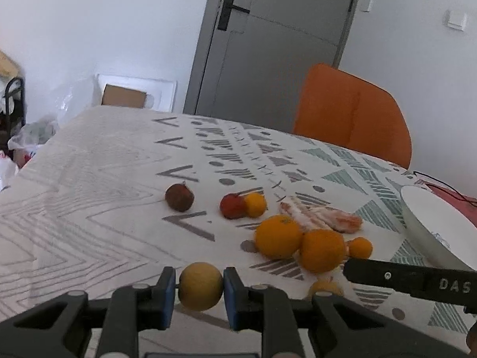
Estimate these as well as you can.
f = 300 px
If the orange chair @ (x=350, y=114) is struck on the side facing toward the dark red fruit @ (x=179, y=197), which way does it get knocked from the camera's view, left or right? right
In this photo, which edge of the dark red fruit @ (x=179, y=197) faces toward the orange chair @ (x=350, y=114): left or right? right
In a camera coordinate system whose z axis points into the scene, would the dark red fruit @ (x=179, y=197) sit at a higher z than the orange chair @ (x=350, y=114)? no
